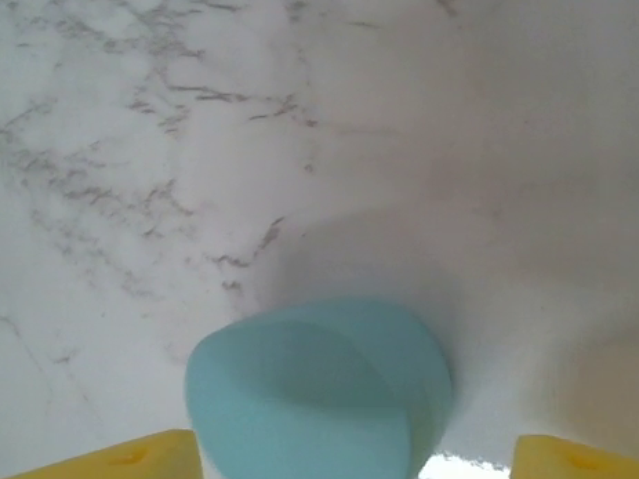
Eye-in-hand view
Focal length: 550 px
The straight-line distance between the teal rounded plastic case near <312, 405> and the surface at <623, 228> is 2.4 inches.
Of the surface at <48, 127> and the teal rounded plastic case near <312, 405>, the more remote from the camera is the surface at <48, 127>.
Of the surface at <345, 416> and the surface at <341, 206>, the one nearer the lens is the surface at <345, 416>.
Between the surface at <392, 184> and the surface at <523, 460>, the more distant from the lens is the surface at <392, 184>.
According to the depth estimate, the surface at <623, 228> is 3.4 inches from the camera.
